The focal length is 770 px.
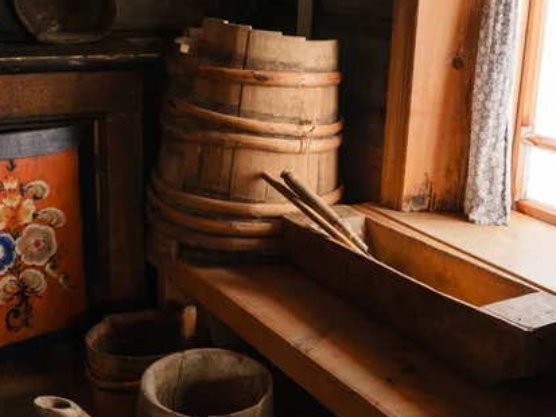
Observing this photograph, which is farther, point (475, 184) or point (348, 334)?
point (475, 184)

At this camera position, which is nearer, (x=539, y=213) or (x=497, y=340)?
(x=497, y=340)

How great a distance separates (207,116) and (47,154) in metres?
0.56

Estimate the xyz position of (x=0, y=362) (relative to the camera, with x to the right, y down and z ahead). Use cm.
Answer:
(-87, 48, 245)

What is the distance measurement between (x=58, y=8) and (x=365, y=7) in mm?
1056

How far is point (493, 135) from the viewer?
2086 millimetres

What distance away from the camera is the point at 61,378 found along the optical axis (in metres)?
2.49

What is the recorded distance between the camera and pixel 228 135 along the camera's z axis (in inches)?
80.3

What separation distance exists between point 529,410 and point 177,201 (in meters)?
1.11

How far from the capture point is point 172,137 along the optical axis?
220 centimetres

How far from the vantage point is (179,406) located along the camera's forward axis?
193 centimetres

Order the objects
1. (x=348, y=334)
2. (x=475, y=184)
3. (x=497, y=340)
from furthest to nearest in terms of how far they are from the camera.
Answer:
(x=475, y=184), (x=348, y=334), (x=497, y=340)

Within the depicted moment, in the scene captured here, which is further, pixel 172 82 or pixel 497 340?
pixel 172 82

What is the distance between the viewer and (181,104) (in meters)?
2.13

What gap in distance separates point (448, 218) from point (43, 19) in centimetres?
148

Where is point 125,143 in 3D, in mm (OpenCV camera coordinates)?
(-481, -207, 2454)

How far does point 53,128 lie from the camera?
2291mm

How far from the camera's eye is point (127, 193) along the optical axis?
2495 mm

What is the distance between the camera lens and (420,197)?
224 cm

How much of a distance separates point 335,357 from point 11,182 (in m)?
1.13

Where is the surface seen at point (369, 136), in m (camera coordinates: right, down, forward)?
(0.28, -0.22, 2.35)

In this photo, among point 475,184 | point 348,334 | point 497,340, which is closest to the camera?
point 497,340

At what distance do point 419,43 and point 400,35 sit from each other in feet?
0.21
